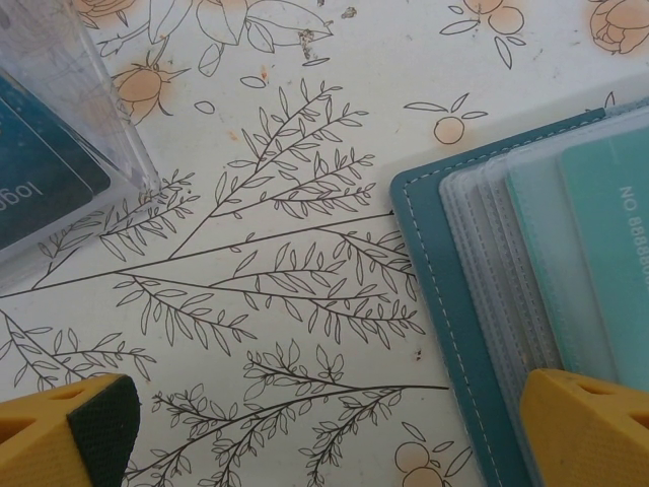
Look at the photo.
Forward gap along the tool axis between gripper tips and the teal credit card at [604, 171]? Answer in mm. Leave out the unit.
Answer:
23
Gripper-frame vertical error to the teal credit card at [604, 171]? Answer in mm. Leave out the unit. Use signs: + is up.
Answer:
47
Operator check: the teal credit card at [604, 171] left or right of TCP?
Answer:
right
